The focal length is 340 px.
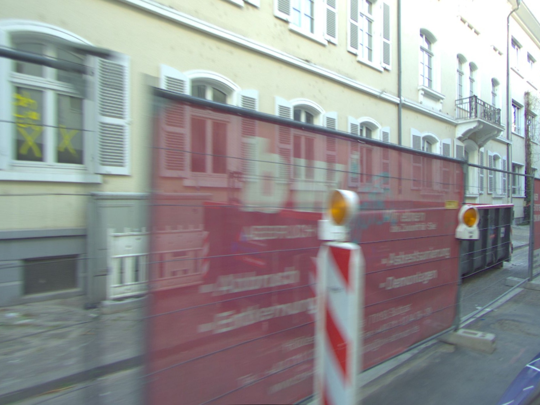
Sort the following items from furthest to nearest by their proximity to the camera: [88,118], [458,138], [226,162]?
[458,138], [88,118], [226,162]

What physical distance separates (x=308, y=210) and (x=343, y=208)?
43cm

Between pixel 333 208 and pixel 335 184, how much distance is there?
0.16 metres

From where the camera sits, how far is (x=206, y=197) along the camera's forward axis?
1.66 m

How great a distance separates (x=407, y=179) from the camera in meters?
2.94

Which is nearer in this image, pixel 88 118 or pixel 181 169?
pixel 181 169

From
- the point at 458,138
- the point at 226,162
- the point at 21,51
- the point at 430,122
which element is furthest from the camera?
the point at 458,138

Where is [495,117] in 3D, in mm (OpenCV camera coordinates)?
(11966, -4332, 17800)

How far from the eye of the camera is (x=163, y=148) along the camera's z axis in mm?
1510

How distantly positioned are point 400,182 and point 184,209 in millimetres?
1996

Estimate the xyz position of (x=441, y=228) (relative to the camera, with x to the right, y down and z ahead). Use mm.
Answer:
(1737, 258, 3410)

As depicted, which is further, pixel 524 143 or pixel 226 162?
pixel 524 143

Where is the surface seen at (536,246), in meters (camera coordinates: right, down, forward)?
(4.82, 0.76, 6.10)

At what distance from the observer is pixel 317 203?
2114 mm

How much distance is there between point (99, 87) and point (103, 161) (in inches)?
11.4

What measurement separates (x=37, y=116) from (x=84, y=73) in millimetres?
4896

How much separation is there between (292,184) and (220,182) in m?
0.43

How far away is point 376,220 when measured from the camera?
8.87ft

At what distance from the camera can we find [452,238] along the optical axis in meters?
3.59

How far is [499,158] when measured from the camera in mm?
19051

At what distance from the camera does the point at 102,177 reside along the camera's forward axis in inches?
56.2

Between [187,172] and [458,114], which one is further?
[458,114]

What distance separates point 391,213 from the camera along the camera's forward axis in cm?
283
